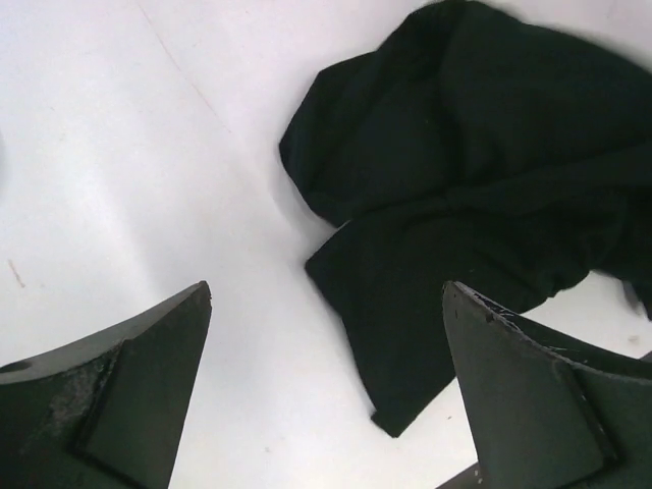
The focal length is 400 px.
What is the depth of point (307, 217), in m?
0.345
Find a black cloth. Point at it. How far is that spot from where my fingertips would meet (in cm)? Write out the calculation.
Where the fingertips would meet: pixel (324, 295), depth ≈ 14.9 cm
Black cloth: pixel (474, 152), depth ≈ 31.0 cm
Ahead = object depth − fingertip depth = 31.0 − 14.9 = 16.1 cm
Right of the fingertips ≈ 11.5 cm
Down from the fingertips ≈ -9.2 cm
Total distance = √(ahead² + right² + down²) = √(16.1² + 11.5² + (-9.2)²) = 21.8 cm
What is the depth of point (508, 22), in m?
0.362
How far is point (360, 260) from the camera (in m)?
0.325
